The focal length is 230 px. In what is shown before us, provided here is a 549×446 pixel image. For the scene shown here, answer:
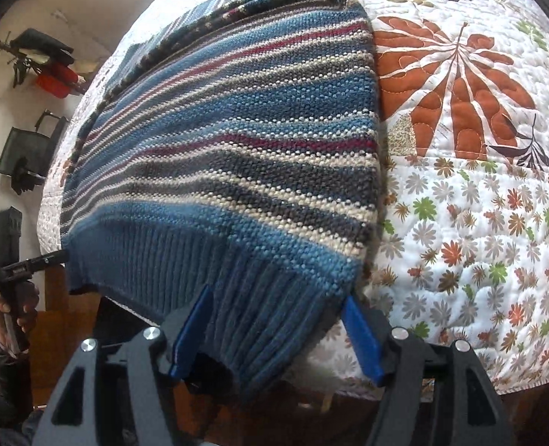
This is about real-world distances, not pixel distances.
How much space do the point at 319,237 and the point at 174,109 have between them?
0.644 feet

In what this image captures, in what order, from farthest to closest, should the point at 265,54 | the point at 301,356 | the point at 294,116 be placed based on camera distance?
the point at 265,54, the point at 294,116, the point at 301,356

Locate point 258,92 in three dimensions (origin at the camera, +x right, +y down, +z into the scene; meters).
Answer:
(-0.012, -0.101, 0.160)

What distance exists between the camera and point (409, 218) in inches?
4.49

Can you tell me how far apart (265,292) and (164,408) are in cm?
8.8

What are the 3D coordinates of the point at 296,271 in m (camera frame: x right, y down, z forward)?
(0.011, 0.025, 0.119)

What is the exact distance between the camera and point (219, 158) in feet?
0.52

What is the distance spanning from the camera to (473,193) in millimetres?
97

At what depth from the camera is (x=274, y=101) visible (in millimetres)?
153

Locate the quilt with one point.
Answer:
[481, 229]

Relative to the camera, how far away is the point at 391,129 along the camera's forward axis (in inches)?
4.93

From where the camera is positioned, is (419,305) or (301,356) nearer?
(419,305)

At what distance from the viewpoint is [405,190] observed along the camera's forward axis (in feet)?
0.39

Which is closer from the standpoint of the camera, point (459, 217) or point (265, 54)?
point (459, 217)

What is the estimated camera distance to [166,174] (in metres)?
0.18

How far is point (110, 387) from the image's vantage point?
0.163ft

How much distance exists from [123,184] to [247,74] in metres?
0.17

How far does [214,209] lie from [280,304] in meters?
0.07
